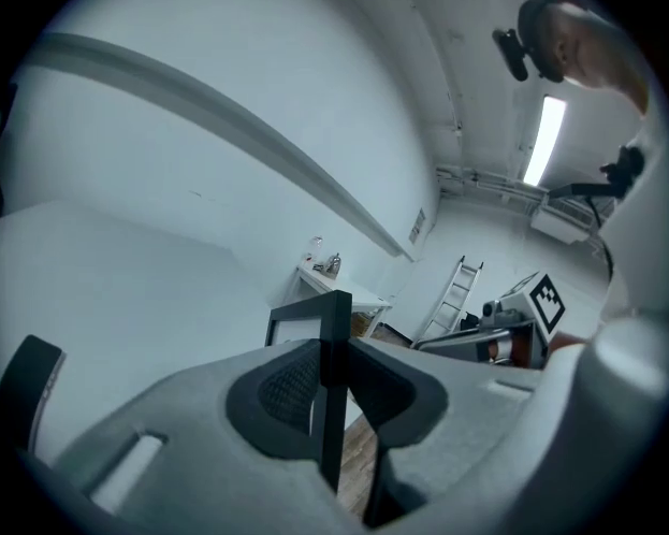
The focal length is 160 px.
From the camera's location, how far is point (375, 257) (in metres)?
1.81

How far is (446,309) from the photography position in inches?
101.85

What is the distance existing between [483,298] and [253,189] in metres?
3.47

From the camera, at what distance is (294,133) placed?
27.64 inches

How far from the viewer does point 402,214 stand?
5.754 feet

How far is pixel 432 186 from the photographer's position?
2089mm

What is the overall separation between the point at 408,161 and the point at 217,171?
5.690ft

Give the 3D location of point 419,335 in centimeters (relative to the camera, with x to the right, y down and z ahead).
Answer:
(162.2, 131.4, 277.1)

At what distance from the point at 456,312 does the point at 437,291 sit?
0.52 meters

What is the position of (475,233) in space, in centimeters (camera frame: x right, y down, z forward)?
(254.8, -60.3, 235.2)

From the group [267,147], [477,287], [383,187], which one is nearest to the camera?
[267,147]

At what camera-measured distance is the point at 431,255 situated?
282.3 centimetres

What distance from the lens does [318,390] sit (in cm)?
9.3

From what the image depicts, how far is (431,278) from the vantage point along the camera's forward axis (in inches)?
109.88

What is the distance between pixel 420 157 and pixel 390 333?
2887 mm

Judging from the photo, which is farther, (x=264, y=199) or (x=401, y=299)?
(x=401, y=299)

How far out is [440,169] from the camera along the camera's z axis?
76.98 inches

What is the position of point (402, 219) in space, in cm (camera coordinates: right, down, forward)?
(80.7, -56.9, 180.2)

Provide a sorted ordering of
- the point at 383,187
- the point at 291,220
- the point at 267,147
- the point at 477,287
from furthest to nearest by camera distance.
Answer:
the point at 477,287, the point at 383,187, the point at 291,220, the point at 267,147

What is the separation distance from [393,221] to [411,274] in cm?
169.9

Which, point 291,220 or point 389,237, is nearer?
point 291,220

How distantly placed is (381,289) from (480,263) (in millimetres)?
1916

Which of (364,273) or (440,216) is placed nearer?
(364,273)
